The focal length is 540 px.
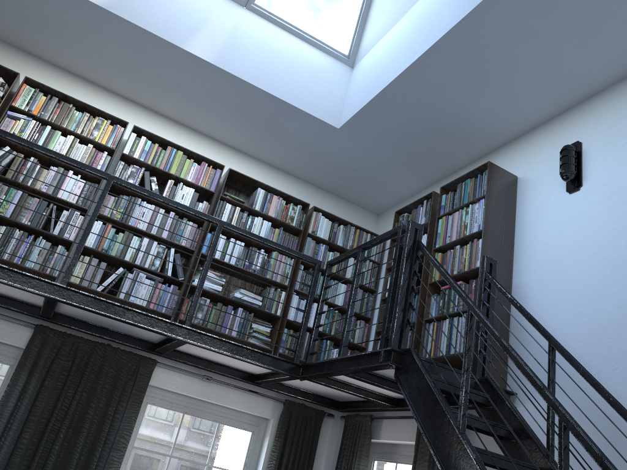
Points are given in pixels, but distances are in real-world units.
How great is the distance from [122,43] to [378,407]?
3610 millimetres

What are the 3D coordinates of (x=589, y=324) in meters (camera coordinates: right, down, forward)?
(1.56, 0.63, 3.08)

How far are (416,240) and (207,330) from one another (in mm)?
2026

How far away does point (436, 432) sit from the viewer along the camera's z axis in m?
2.58

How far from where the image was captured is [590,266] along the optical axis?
10.6ft

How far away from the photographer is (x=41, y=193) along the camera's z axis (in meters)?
4.16

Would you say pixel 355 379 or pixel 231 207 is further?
pixel 231 207

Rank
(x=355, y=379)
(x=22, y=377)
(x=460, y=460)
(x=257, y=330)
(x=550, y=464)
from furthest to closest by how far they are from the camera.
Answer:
(x=257, y=330)
(x=22, y=377)
(x=355, y=379)
(x=550, y=464)
(x=460, y=460)

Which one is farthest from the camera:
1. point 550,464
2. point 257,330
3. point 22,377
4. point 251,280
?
point 251,280

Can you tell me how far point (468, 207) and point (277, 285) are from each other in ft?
6.02

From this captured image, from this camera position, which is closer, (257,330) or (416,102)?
(416,102)

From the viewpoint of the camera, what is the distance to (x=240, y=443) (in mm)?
4655

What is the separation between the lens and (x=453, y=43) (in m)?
3.62

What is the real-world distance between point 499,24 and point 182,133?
3027 mm

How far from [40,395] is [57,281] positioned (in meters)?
0.87

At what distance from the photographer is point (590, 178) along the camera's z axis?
349 cm

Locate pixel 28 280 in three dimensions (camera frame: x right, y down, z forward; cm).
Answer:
(-175, 41, 333)

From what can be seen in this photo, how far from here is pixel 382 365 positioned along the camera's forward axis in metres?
3.05

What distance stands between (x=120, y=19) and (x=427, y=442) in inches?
141

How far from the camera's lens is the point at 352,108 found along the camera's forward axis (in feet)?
15.1

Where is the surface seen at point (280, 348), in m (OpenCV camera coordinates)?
(-0.29, 1.16, 4.65)

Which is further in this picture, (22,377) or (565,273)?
(22,377)

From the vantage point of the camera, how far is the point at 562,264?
3417 millimetres
